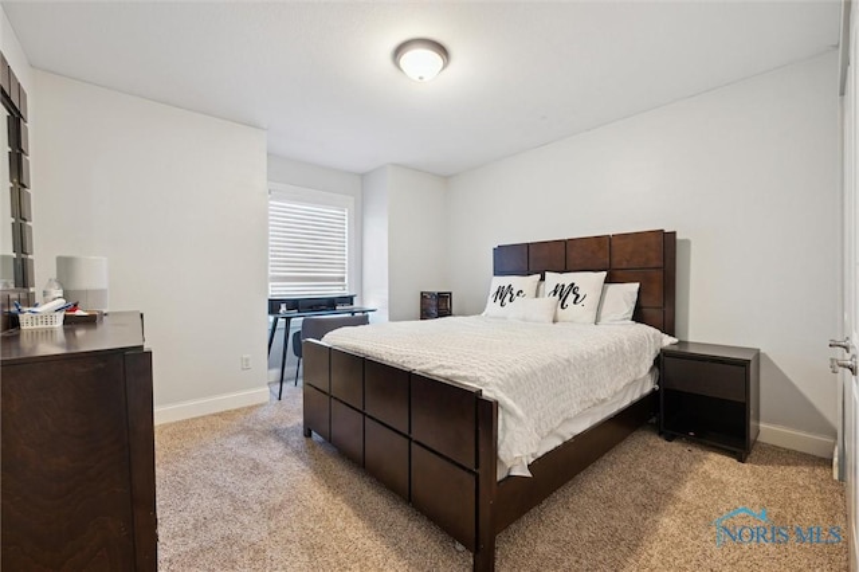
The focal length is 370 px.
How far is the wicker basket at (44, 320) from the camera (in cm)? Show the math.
Edge pixels: (18, 320), (64, 320)
Actual size ~ 17.8 cm
Size in the image = 64 - 18 = 46 px
Depth = focal length * actual size / size in the image = 370 * 17.8 / 46 = 143.2 cm
